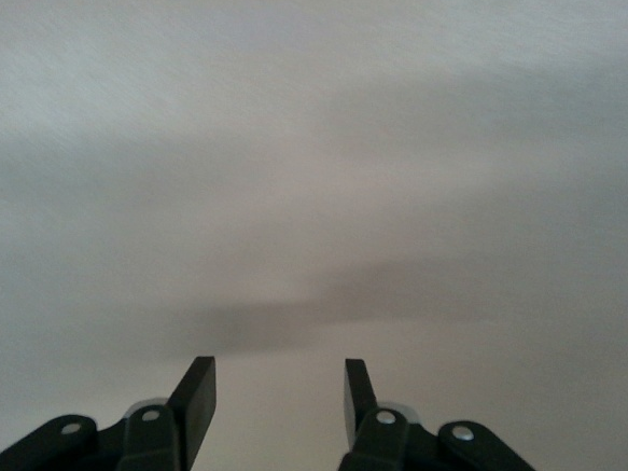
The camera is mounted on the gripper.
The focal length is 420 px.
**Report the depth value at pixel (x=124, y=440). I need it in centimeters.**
about 10.5 cm

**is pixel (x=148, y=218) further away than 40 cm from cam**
no

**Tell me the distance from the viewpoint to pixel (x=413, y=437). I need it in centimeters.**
about 11.6 cm

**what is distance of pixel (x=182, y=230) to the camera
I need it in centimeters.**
about 20.9 cm

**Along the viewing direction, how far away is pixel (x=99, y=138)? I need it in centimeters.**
about 19.5 cm

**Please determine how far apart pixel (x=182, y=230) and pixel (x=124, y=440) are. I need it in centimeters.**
about 11.9 cm

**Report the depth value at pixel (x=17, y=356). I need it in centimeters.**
about 23.2 cm

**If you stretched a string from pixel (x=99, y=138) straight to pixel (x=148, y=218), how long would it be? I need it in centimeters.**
about 4.4 cm

